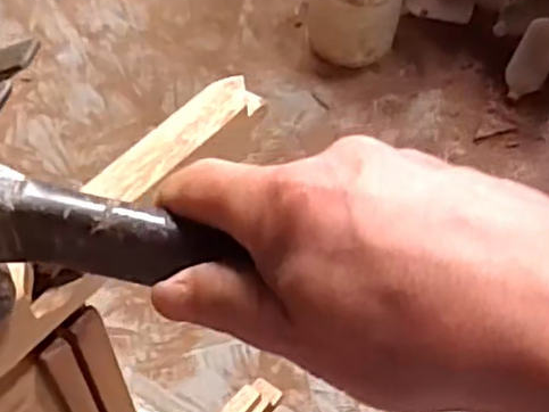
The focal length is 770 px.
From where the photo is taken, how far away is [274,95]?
1838 mm

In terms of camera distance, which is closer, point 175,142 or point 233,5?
point 175,142

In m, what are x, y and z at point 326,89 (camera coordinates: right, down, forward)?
(0.124, -0.276, 1.864)

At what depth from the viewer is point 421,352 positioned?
186 mm

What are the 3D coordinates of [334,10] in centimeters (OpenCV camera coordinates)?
(13.4, -43.6, 176.2)

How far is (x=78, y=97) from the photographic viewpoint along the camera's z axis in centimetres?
180.8

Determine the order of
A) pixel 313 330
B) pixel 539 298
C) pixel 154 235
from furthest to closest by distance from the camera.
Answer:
pixel 154 235 > pixel 313 330 > pixel 539 298

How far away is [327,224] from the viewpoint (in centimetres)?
19.8

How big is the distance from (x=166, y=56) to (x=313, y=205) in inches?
69.23

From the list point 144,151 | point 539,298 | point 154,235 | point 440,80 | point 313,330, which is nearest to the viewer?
point 539,298

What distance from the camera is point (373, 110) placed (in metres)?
1.795

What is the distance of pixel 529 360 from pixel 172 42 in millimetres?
1831

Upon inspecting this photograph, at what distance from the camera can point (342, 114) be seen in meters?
1.805

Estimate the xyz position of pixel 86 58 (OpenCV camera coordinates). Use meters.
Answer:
(-0.460, -0.358, 1.880)

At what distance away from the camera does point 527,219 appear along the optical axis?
193 mm

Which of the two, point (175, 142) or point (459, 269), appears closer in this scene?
point (459, 269)

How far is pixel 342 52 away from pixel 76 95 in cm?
64.3

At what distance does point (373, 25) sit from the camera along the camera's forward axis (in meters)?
1.762

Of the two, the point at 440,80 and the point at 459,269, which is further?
the point at 440,80

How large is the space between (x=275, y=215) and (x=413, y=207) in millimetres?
37

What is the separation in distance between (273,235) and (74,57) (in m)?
1.780

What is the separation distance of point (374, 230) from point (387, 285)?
0.014 m

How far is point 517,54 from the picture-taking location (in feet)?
5.910
